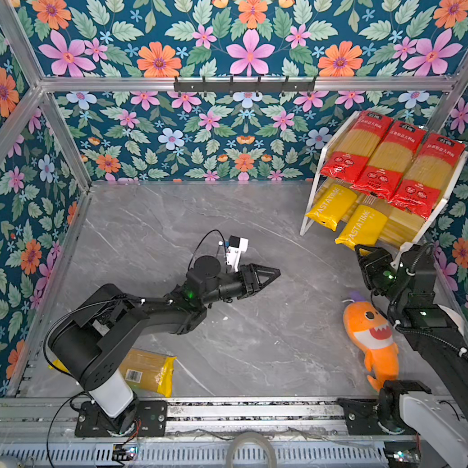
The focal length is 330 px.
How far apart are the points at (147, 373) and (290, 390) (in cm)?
34.8
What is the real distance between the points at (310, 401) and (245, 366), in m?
0.17
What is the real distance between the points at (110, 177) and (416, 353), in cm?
113.3
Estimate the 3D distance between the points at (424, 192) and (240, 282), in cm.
44.5
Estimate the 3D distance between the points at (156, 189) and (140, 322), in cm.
79.0
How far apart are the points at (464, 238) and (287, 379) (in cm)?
65.3
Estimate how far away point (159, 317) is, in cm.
58.3
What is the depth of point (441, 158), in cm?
78.3
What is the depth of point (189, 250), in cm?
105.4
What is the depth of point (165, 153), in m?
1.17
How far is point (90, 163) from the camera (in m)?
1.21
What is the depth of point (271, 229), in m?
1.10
